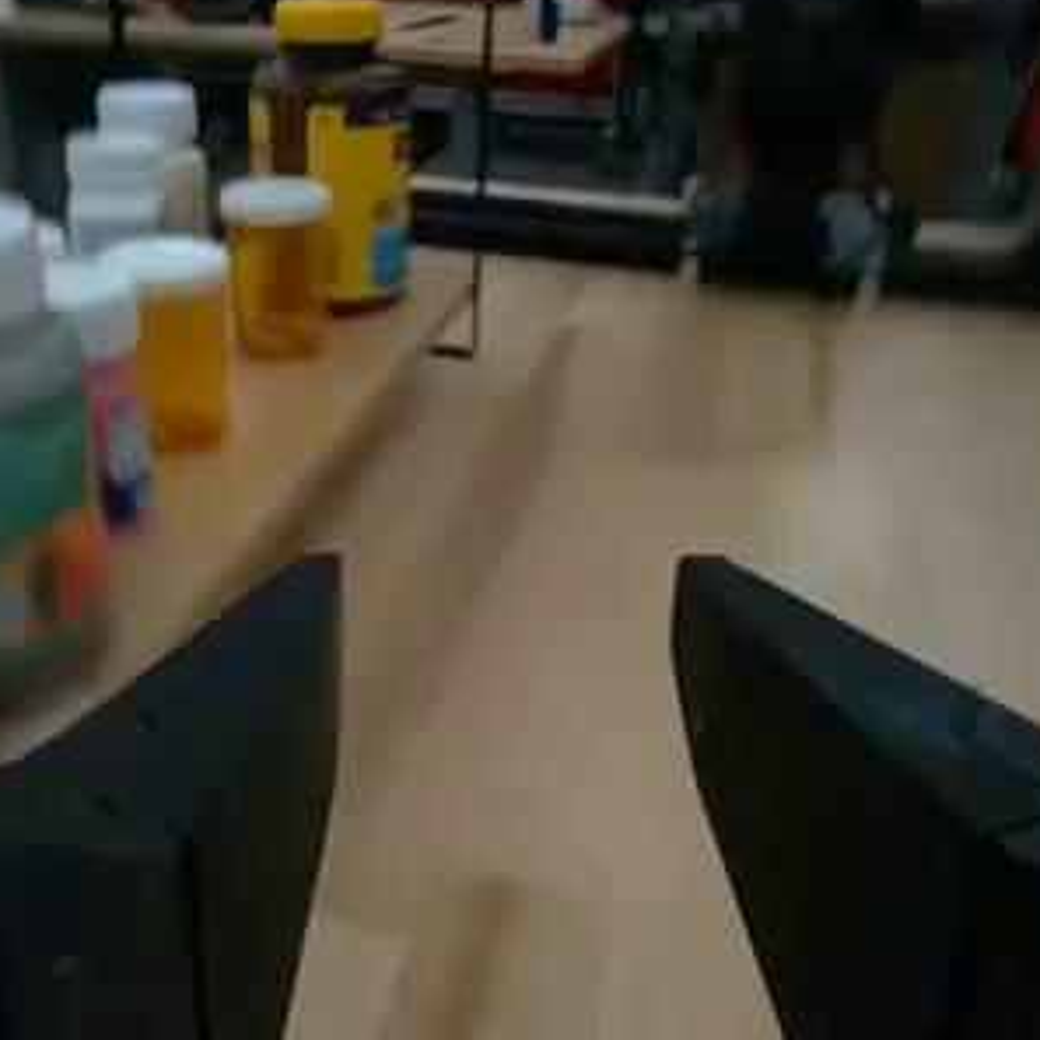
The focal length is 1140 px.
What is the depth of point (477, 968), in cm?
27.0
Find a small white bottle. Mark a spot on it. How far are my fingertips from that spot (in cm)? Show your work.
Where the fingertips would meet: pixel (528, 619), depth ≈ 11.0 cm
Small white bottle: pixel (117, 183), depth ≈ 46.0 cm
Forward = object depth − fingertip depth = 46.0 − 11.0 = 35.0 cm
Right of the fingertips ≈ -13.4 cm
Down from the fingertips ≈ -11.5 cm
Straight-line distance = √(forward² + right² + down²) = √(35.0² + (-13.4)² + (-11.5)²) = 39.2 cm
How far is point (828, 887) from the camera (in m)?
0.078
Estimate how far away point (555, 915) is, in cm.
28.4
